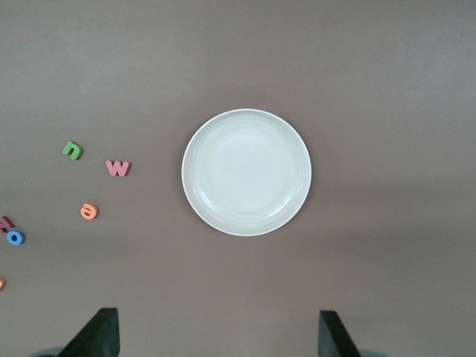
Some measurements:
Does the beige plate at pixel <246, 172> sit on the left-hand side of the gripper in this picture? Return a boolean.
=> false
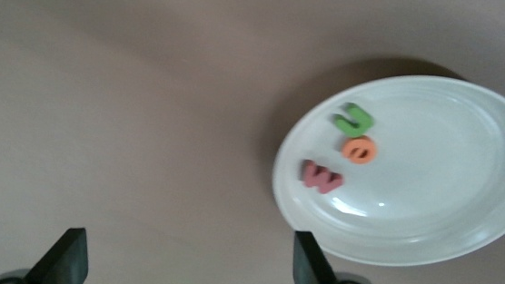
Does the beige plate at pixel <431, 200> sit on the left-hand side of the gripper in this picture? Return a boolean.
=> false
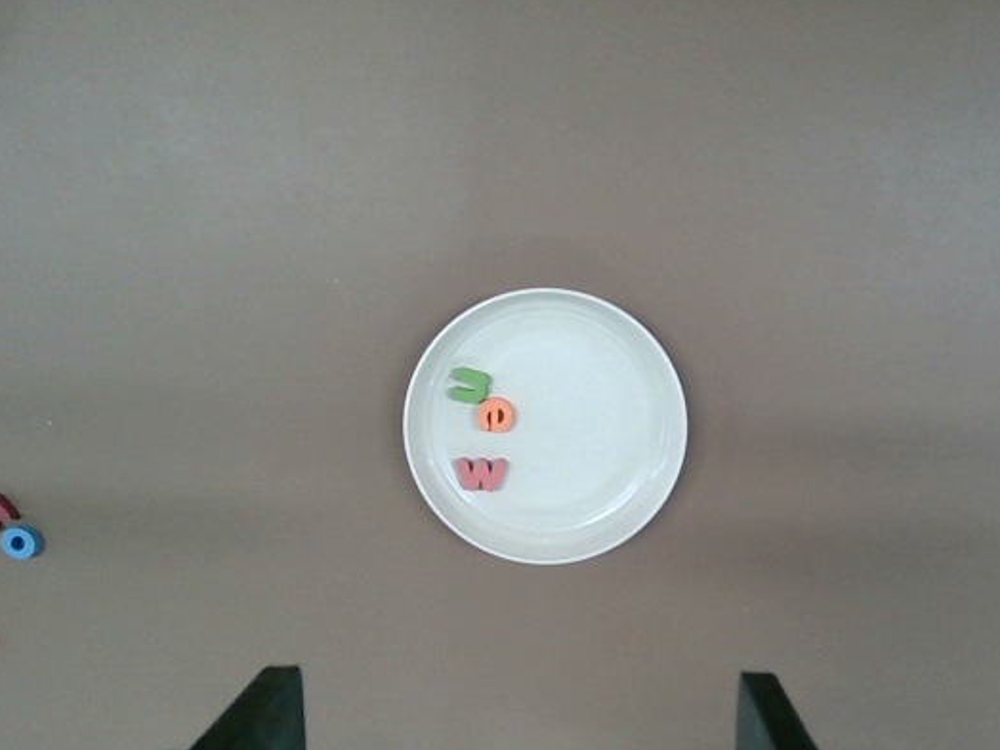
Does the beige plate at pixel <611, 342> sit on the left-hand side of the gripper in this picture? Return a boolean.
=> false
